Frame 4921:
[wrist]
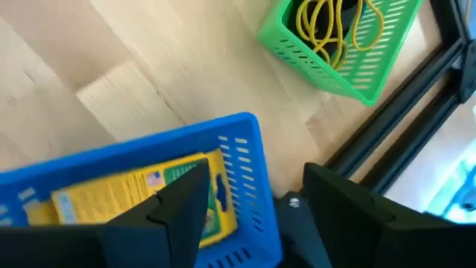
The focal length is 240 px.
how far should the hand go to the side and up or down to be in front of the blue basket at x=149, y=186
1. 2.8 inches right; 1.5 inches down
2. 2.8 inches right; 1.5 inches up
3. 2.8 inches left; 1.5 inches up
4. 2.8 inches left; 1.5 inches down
4
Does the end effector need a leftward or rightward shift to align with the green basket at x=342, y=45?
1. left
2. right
2
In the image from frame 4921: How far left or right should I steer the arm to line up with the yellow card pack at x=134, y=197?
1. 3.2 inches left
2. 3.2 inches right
1
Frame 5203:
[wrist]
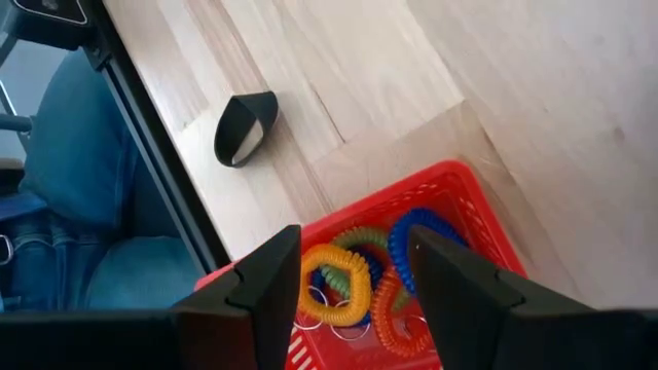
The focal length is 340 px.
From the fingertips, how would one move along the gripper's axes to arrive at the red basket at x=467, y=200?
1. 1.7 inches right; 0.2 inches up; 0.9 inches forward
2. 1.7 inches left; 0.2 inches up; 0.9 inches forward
1
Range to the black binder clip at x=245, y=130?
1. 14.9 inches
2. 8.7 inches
2
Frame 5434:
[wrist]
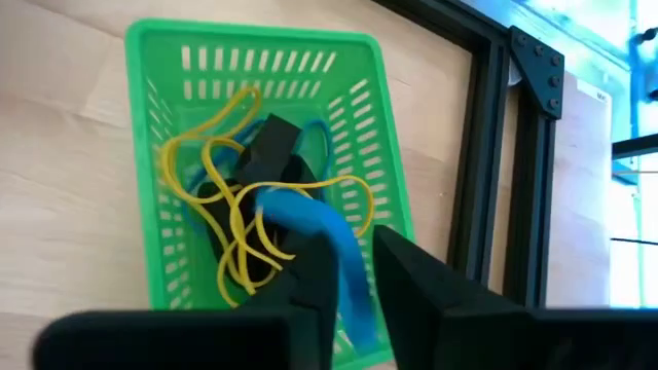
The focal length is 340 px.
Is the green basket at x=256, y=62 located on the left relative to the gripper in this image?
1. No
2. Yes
2
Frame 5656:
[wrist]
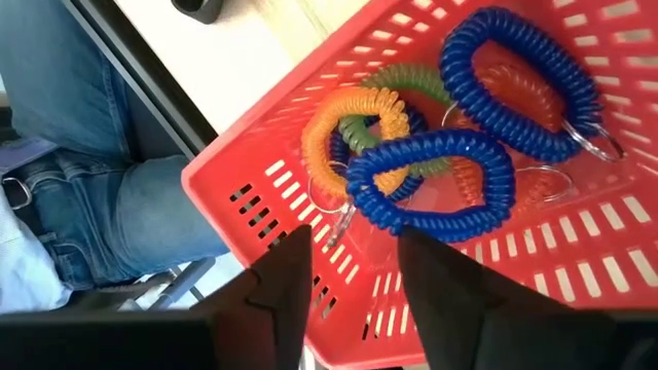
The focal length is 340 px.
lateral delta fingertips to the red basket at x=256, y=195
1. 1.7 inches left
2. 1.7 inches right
1
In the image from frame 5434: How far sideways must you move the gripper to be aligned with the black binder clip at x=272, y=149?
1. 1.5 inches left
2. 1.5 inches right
1
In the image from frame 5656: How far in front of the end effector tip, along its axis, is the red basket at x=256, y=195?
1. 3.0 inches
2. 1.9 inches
2
